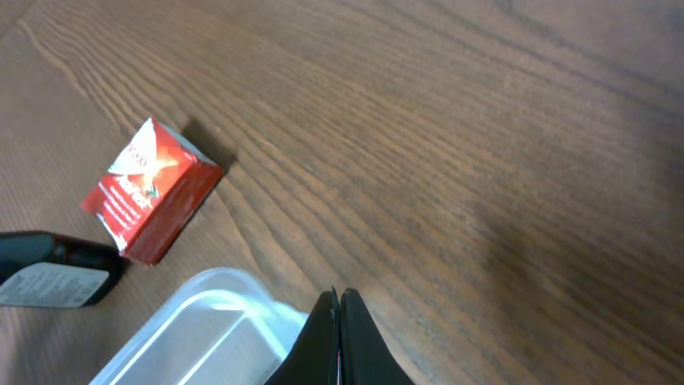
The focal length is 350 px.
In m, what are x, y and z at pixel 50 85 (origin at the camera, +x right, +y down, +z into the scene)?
(-0.342, -0.126, 0.407)

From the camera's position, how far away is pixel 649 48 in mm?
183

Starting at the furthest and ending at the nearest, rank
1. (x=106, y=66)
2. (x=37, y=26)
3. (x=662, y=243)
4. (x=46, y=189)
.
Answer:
(x=37, y=26)
(x=106, y=66)
(x=46, y=189)
(x=662, y=243)

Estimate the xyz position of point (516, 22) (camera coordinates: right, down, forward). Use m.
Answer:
(0.112, -0.106, 0.217)

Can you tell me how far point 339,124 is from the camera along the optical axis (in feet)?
0.78

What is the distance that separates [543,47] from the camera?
20.5 cm

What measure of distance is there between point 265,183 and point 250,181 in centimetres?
1.3

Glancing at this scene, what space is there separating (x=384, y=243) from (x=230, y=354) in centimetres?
11.6

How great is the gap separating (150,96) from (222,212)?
0.16 meters

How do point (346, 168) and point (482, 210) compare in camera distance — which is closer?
point (482, 210)

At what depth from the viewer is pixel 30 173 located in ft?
1.17

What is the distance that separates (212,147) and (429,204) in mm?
176

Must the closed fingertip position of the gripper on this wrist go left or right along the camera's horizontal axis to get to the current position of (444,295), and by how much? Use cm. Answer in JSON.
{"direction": "right", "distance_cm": 5.4}

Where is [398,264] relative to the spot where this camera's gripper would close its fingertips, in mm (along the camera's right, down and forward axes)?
(33, 6, 97)

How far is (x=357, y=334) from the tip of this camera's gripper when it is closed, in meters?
0.03

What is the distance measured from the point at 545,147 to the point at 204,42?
0.30 m

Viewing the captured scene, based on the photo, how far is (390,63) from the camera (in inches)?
9.47

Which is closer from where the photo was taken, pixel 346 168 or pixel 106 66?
pixel 346 168

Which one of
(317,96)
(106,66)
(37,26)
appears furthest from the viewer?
(37,26)

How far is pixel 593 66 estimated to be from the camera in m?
0.19

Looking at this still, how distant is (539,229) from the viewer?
0.17 metres

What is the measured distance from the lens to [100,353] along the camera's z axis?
0.24 m

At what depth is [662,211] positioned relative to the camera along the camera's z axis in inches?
6.20

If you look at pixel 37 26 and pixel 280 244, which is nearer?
pixel 280 244

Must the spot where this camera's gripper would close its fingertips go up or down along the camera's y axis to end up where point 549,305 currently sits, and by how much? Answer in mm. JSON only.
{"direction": "down", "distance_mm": 18}

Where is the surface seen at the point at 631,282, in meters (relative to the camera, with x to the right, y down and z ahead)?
(0.130, 0.041, 0.153)

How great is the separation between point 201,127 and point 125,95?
0.12 m
